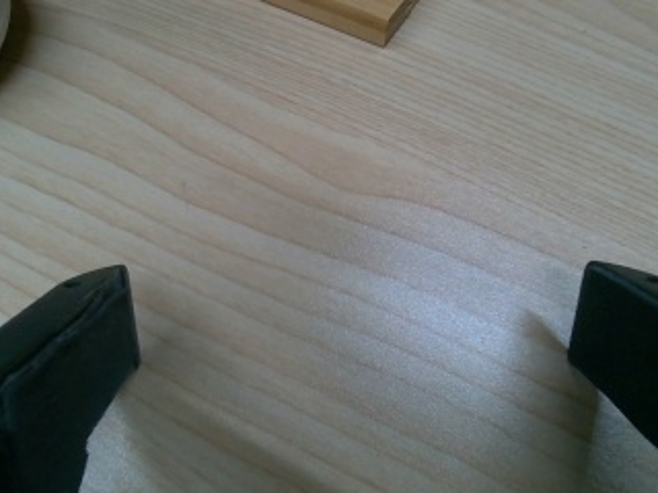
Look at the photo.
From the camera's viewpoint, the closer of the surface at 87,161 and the surface at 97,459 is the surface at 97,459.
From the camera's viewpoint, the closer of the surface at 317,144 and the surface at 504,356 is the surface at 504,356.
From the camera's viewpoint, the closer of the surface at 482,270 and the surface at 652,411 is the surface at 652,411.
The surface at 33,77 is at a depth of 0.133 metres.
A straight line from the surface at 33,77 to the surface at 652,411 would be 0.173 metres long.
